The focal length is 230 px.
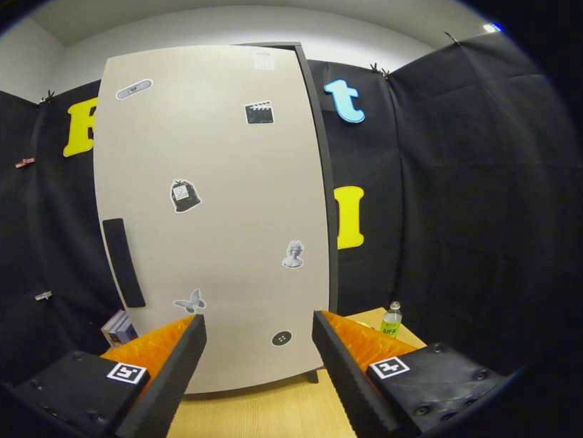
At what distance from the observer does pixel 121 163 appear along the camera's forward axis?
0.741ft

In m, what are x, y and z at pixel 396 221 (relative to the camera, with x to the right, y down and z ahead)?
(0.517, 0.014, 1.060)

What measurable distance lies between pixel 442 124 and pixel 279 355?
1.091 meters

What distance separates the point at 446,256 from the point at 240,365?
3.038 feet

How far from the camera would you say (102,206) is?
216mm

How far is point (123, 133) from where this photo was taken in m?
0.222

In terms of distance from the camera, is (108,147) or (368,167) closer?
(108,147)

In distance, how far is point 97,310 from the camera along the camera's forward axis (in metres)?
0.676

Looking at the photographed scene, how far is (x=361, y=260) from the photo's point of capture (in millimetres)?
1031

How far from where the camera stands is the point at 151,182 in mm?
247

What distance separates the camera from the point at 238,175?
299mm

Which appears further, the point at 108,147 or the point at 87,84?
the point at 87,84

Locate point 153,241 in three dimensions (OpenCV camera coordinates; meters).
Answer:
(-0.170, 0.033, 0.251)

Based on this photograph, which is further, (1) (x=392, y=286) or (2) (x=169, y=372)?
(1) (x=392, y=286)

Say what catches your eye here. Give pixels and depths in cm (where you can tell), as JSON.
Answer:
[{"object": "wooden tabletop", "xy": [258, 422]}, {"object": "dark handle", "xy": [123, 262], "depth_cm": 22.9}, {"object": "small bottle", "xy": [391, 319], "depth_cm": 57.0}, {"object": "shoe cabinet", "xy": [319, 167], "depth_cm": 35.5}]

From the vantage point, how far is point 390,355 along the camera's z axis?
3.15 inches

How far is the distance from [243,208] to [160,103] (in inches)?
8.13

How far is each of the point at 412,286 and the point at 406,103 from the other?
1.027 m
